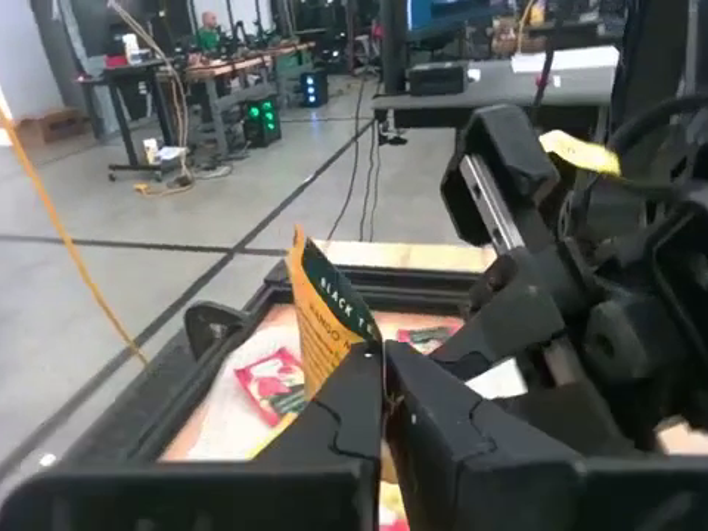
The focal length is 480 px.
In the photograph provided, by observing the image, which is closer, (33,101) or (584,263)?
(584,263)

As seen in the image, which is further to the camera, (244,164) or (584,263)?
(244,164)

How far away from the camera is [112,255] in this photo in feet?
9.185

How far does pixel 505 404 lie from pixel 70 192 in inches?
181.19

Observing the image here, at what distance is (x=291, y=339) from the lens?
508 millimetres

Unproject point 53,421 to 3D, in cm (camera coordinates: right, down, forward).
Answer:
(-106.2, 55.1, 161.9)

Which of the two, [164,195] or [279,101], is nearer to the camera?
[164,195]

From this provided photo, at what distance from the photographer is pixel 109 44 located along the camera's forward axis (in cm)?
365.3

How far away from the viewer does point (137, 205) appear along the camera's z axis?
3.529 metres

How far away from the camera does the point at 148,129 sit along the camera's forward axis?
4.340m

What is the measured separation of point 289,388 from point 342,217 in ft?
8.482

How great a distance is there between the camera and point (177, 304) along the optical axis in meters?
2.250

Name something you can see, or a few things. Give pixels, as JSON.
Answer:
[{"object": "sachet", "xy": [350, 342]}]

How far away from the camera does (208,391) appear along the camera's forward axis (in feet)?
1.476

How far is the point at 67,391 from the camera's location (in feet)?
5.739

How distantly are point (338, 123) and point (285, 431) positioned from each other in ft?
17.552

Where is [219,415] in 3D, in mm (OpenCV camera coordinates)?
(-121, 134, 421)

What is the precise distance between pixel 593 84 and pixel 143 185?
12.159ft
